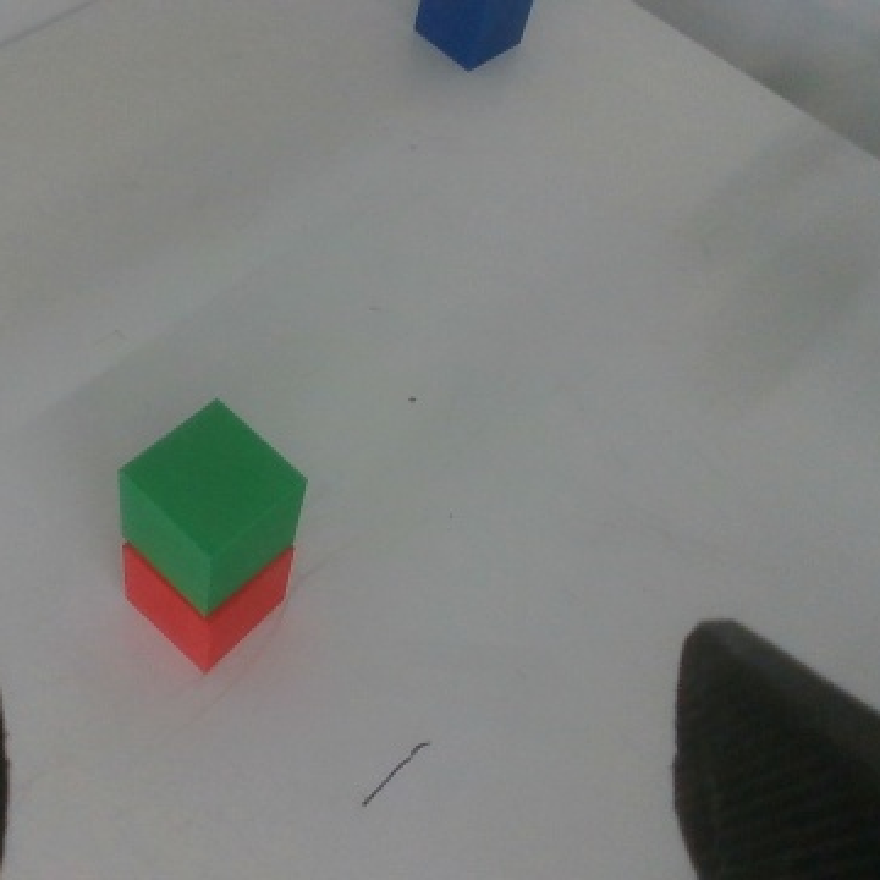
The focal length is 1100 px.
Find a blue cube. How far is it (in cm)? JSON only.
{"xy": [482, 40], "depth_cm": 71.1}
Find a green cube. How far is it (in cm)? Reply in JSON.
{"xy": [209, 487], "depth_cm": 39.7}
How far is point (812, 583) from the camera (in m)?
0.530
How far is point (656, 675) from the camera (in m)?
0.499
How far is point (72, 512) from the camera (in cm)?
53.1
